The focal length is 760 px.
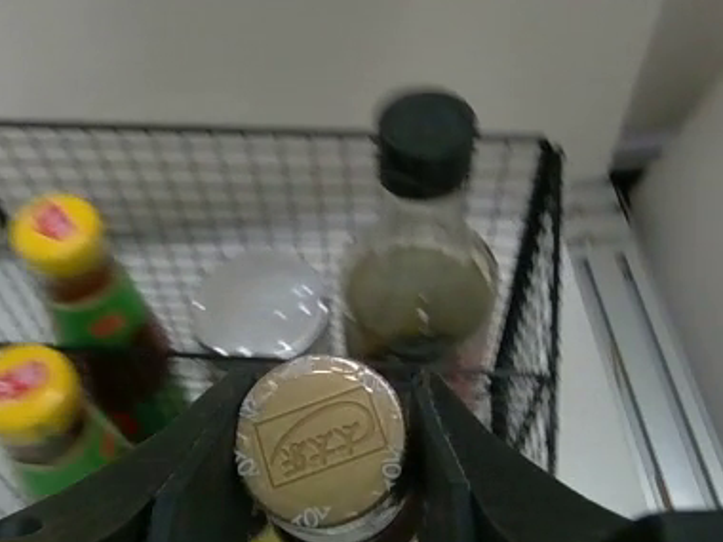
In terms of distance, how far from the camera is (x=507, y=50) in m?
0.50

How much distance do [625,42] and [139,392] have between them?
38.3cm

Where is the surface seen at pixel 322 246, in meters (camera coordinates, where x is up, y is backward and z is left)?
(0.018, -0.568, 0.029)

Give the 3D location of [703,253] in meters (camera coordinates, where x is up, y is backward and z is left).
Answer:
(0.012, -0.518, -0.236)

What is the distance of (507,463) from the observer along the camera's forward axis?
94 millimetres

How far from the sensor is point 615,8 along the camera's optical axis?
19.04 inches

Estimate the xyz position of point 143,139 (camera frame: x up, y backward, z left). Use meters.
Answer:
(0.091, -0.522, 0.151)

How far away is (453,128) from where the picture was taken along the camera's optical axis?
0.23m

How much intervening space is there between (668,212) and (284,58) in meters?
0.31

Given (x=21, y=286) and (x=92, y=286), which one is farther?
(x=21, y=286)

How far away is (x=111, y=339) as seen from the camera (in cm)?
31.4

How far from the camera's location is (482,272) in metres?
0.29

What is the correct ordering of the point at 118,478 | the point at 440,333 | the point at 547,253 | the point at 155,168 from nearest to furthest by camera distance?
the point at 118,478 < the point at 440,333 < the point at 547,253 < the point at 155,168

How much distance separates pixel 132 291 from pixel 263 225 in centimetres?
26.5

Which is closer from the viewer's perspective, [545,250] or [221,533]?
[221,533]

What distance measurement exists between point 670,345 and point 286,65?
328 mm

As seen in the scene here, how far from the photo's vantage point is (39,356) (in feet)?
0.82

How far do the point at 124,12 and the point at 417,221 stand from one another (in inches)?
11.30

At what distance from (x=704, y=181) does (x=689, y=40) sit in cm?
9.6

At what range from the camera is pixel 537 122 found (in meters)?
0.56

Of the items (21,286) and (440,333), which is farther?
(21,286)

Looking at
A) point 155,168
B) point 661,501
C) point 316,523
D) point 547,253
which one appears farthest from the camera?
point 155,168

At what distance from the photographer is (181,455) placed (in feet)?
0.32
